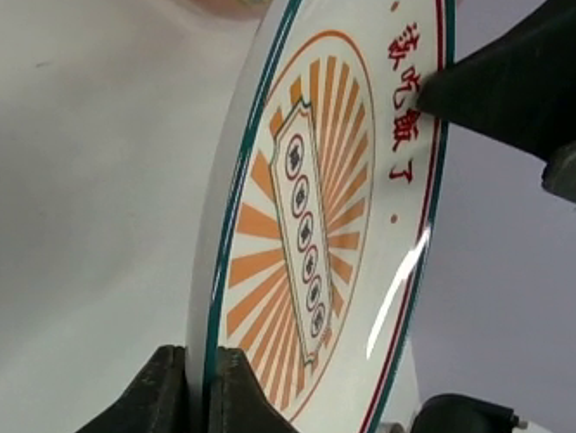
Query: distance between the spot at column 230, row 206 and the spot at column 564, row 92 in centimetres? Just the number.
Result: 21.4
Query: Range to the spot at column 161, row 404 in centimetres? Just the number.
Result: 10.4
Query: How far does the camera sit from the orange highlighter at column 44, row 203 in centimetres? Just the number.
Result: no orange highlighter in this image
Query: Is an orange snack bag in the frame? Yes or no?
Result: no
Query: Given the orange-centred plate at column 317, row 245 and the spot at column 289, row 92, return the one closer to the camera.
Result: spot at column 289, row 92
